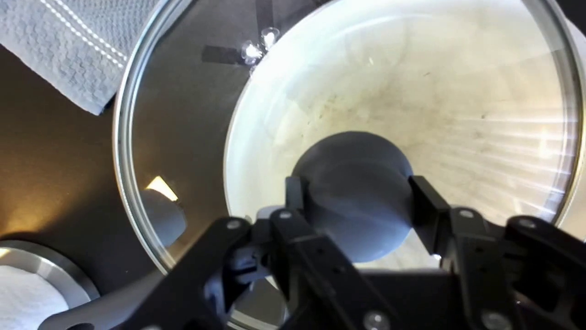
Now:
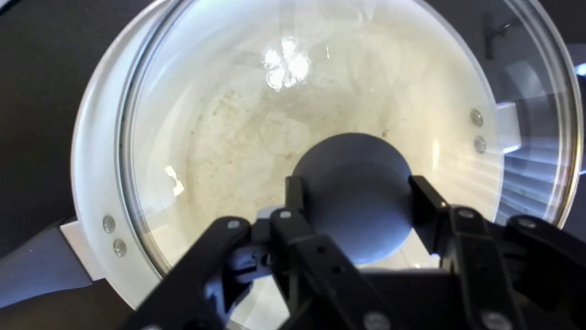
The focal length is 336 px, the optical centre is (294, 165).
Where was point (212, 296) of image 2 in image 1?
on the gripper
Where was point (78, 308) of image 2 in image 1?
hidden
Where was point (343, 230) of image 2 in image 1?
moved
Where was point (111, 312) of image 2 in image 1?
hidden
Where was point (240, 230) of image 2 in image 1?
on the gripper
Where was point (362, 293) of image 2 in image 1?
on the gripper
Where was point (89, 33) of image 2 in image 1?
[216, 62]
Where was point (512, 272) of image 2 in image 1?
on the gripper
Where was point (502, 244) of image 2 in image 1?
on the gripper
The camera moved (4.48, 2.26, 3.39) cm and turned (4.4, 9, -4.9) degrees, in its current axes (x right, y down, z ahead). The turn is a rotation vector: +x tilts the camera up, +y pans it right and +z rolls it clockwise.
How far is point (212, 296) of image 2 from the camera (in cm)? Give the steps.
In image 1: it moves with the camera, so can't triangulate
Estimated depth ≈ 9.1 cm
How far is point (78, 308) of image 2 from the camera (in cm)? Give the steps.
In image 1: hidden, so can't triangulate
Estimated depth ≈ 29.9 cm
